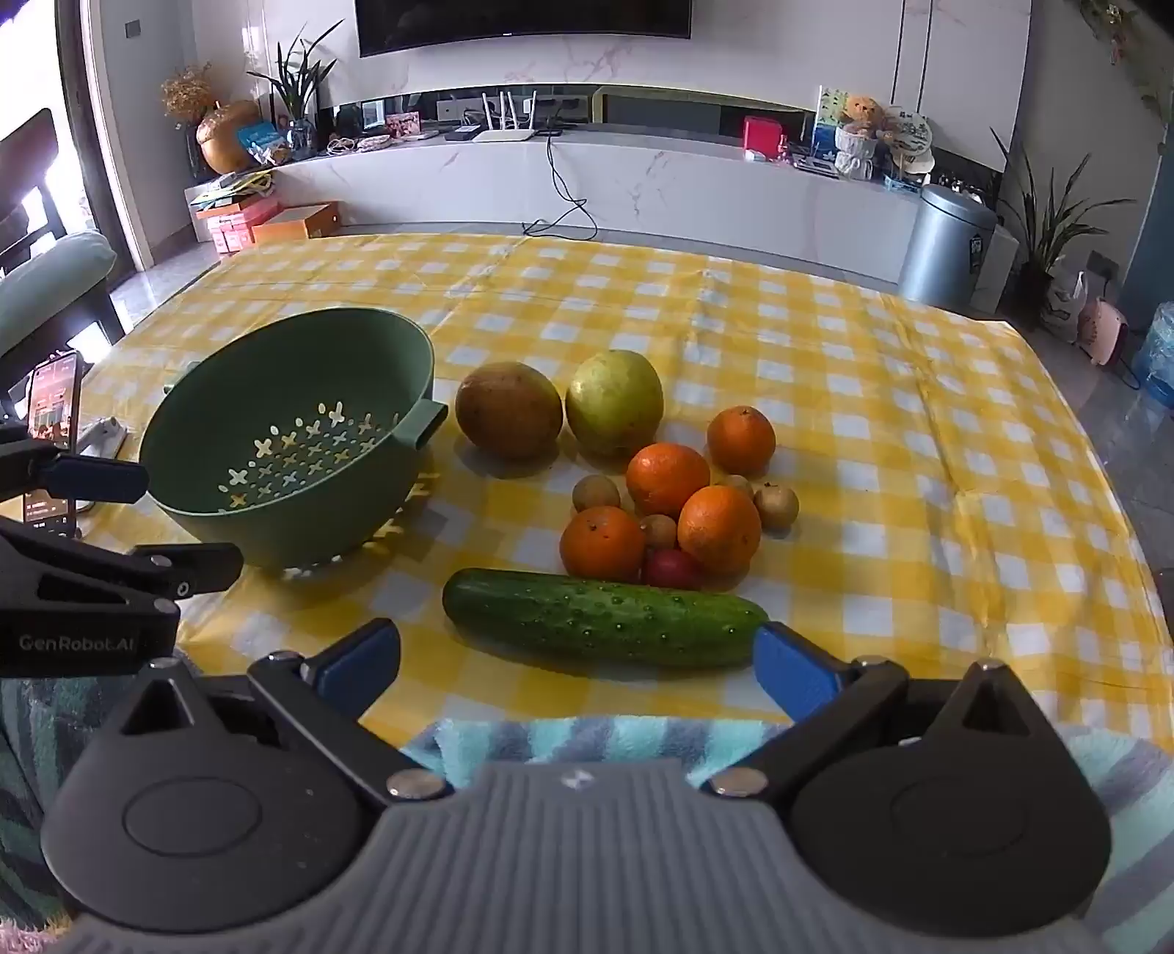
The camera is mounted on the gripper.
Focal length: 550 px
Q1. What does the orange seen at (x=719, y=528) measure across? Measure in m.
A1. around 0.045 m

